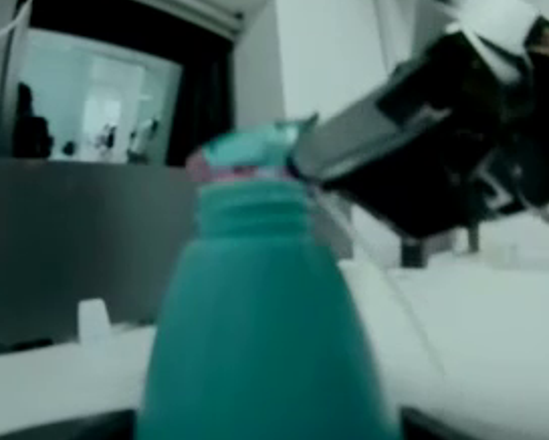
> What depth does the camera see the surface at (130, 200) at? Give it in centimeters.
42.1 centimeters
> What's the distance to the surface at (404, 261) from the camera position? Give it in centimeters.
97.6 centimeters
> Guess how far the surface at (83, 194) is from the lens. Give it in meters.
0.376 meters
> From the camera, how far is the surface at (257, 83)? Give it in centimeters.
104.8 centimeters
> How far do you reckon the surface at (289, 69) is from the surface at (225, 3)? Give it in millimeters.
362 millimeters
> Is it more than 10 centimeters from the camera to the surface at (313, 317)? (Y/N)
N
